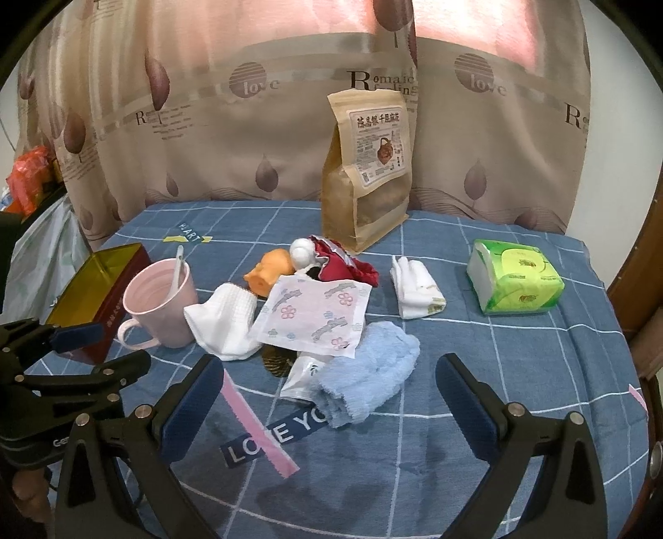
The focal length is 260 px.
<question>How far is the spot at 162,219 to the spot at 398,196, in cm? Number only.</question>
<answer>56.6</answer>
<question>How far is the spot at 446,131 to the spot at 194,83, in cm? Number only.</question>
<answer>51.9</answer>
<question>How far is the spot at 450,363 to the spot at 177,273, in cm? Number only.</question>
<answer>30.8</answer>
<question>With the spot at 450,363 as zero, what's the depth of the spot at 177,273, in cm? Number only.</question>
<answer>18.7</answer>
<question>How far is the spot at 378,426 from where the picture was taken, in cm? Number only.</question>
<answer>21.0</answer>
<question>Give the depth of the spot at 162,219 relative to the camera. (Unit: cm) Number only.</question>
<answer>54.1</answer>
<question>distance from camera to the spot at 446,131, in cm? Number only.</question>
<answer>38.2</answer>
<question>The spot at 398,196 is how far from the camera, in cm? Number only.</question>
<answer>41.8</answer>
